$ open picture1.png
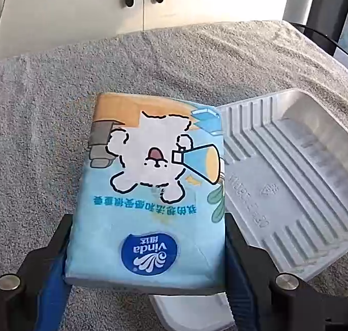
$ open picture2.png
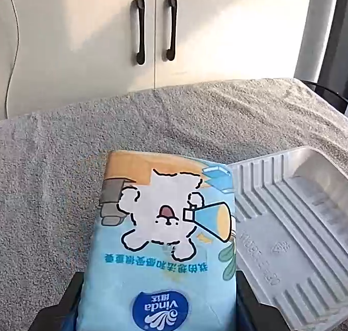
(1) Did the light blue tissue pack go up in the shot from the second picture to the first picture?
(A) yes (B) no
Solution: A
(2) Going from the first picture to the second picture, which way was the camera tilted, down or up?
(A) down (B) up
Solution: B
